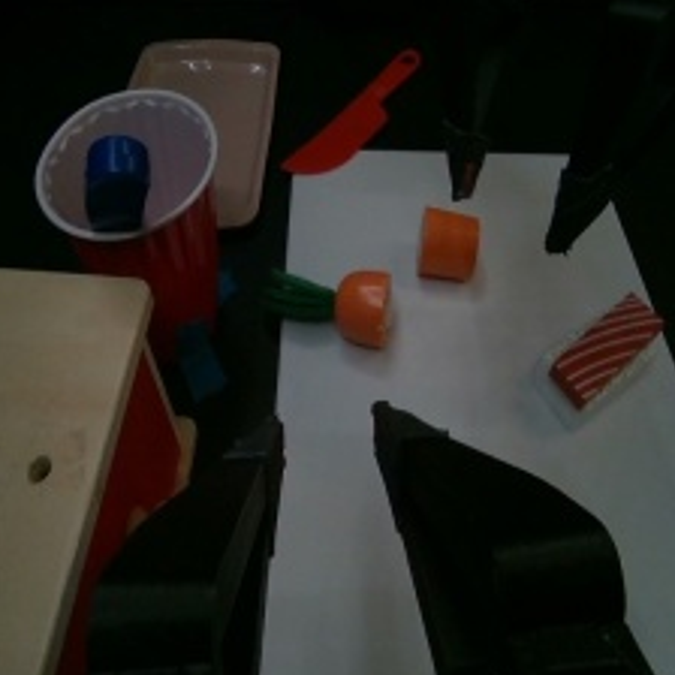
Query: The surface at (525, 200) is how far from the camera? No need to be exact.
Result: 40 cm
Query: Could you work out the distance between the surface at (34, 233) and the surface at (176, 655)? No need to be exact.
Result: 39 cm
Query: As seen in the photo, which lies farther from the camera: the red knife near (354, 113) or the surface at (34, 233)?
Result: the red knife near (354, 113)
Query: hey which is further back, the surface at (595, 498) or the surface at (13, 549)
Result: the surface at (595, 498)
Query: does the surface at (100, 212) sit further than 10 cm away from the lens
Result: yes
